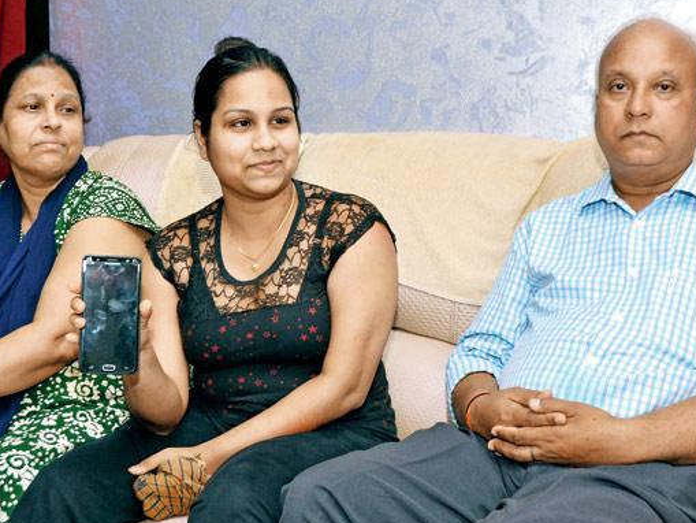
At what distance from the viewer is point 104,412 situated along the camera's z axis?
177cm

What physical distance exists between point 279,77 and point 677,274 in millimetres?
754

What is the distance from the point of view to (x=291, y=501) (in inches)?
52.8

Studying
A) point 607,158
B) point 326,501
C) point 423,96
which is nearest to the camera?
point 326,501

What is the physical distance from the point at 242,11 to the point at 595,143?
114 centimetres

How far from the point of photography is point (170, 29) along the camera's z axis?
8.90 ft

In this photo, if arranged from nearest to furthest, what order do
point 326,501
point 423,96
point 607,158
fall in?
point 326,501 → point 607,158 → point 423,96

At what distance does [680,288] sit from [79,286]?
0.91 metres

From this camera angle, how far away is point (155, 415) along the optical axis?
162 centimetres

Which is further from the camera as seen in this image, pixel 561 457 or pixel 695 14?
pixel 695 14

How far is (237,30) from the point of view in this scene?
8.46 feet

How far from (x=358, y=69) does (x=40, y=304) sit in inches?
39.3

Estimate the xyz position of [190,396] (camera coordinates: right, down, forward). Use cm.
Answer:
(-29, 25, 177)

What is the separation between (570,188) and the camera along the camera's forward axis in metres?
1.78

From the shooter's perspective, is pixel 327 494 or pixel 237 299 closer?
pixel 327 494

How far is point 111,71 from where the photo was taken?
2.87 meters

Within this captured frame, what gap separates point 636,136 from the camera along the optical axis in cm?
154

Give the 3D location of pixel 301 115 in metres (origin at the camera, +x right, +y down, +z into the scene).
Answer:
(-0.12, -0.37, 2.48)

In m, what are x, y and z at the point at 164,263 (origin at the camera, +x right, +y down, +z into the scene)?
(-0.33, 0.00, 1.75)

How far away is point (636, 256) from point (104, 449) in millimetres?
911

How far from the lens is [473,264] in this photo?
1868mm

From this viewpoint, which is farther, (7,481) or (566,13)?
(566,13)

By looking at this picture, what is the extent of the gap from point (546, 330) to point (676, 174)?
1.07ft
